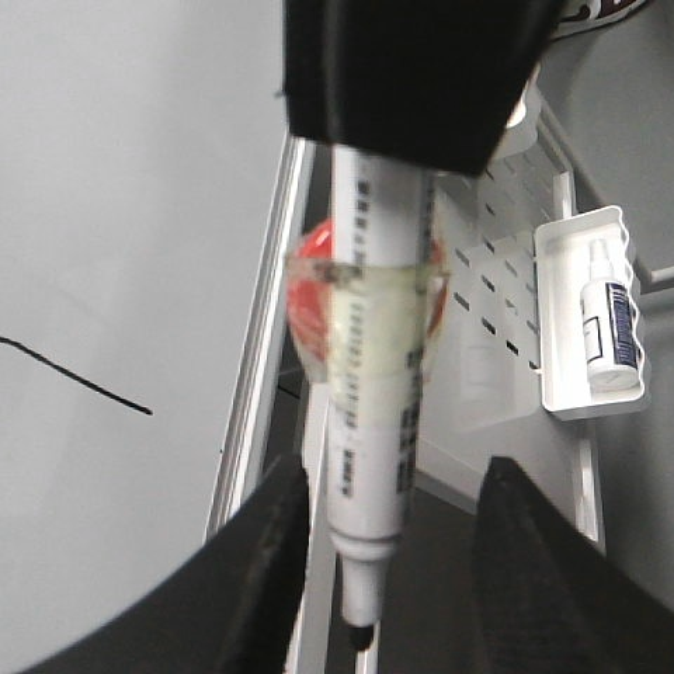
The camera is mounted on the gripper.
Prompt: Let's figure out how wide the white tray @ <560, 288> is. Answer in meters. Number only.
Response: 0.088

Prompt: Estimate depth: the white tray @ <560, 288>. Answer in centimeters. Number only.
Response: 64.8

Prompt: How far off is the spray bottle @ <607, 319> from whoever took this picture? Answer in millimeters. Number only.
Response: 589

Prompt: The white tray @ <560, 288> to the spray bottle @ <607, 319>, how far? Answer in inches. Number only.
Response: 2.8

